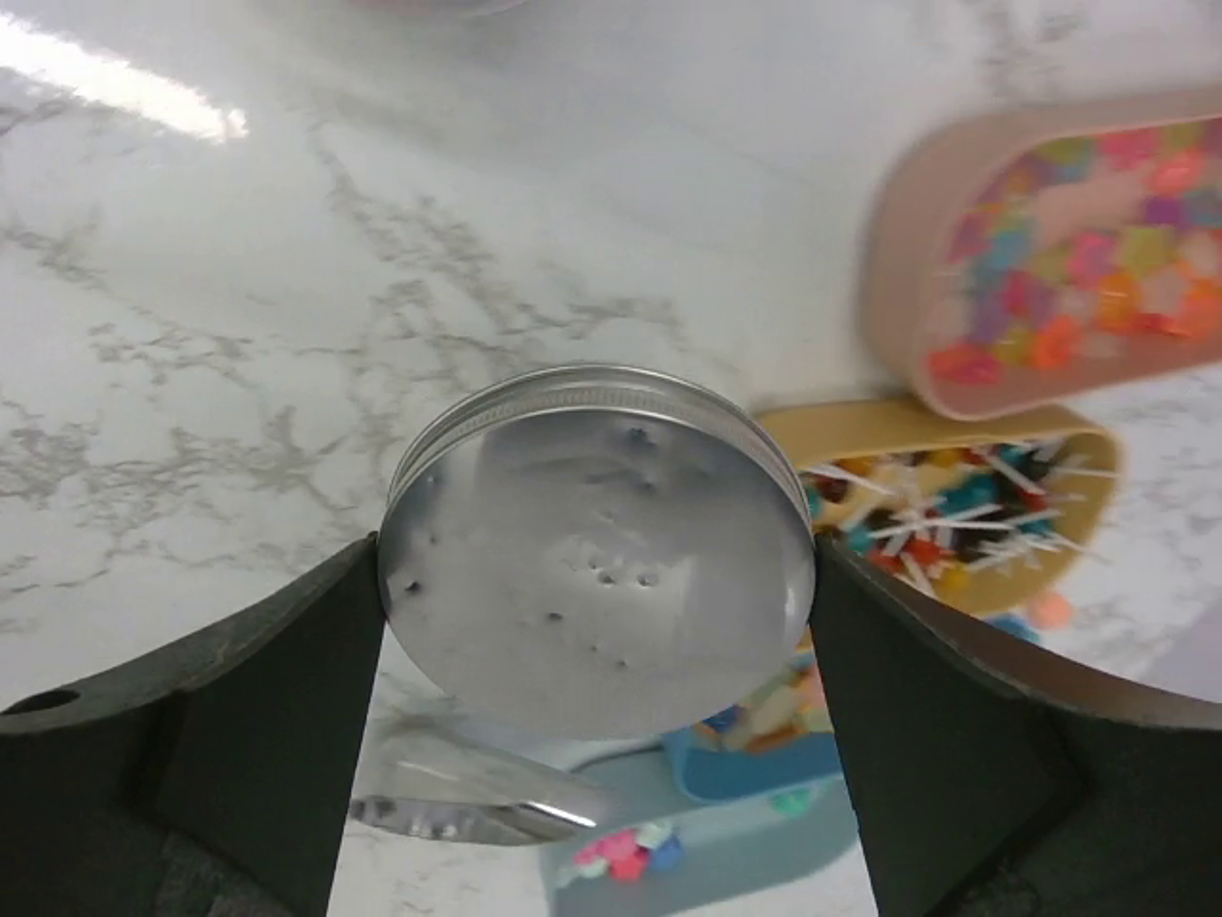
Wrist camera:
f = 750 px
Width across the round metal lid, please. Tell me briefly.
Maybe 0.081 metres.

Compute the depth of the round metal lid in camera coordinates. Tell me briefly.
About 0.136 metres.

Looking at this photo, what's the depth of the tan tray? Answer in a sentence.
I'd say 0.289 metres.

